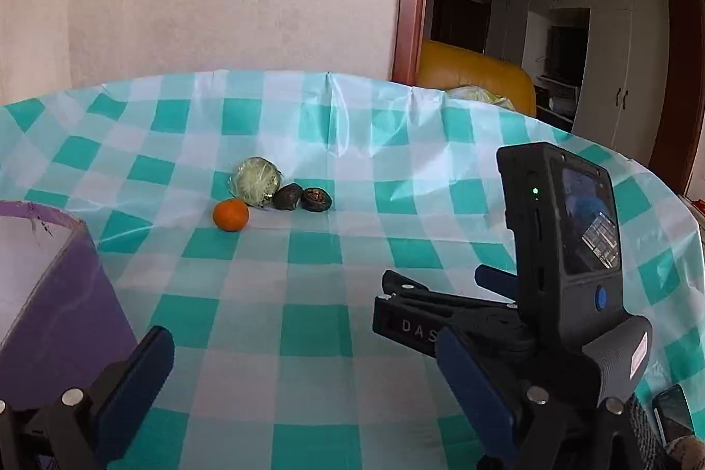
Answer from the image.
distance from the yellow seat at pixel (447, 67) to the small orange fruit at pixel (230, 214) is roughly 130 centimetres
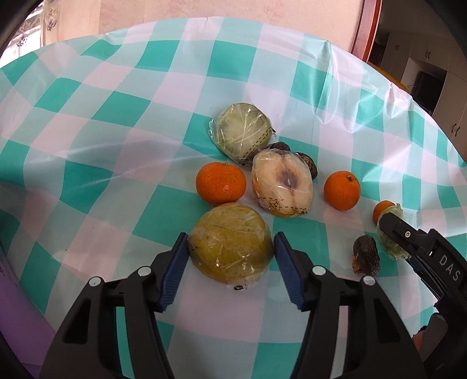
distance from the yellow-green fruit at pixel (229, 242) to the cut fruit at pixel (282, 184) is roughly 7 centimetres
